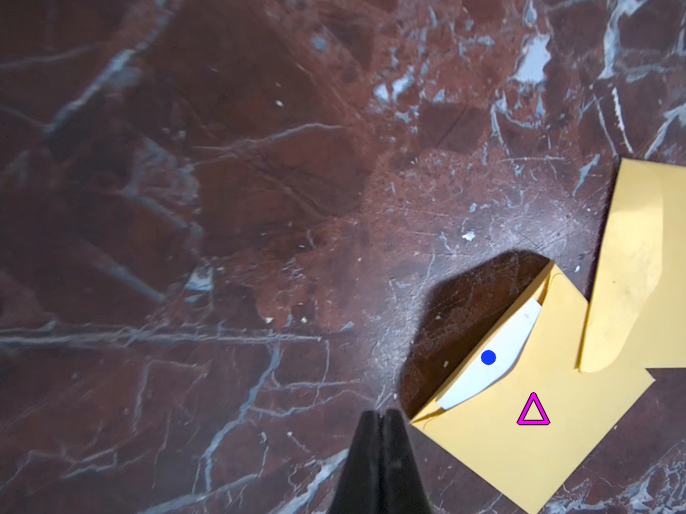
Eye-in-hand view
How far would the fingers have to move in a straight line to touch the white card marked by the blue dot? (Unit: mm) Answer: 92 millimetres
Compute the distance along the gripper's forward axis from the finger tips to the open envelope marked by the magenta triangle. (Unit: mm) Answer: 62 millimetres
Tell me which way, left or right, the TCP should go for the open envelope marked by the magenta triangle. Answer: right
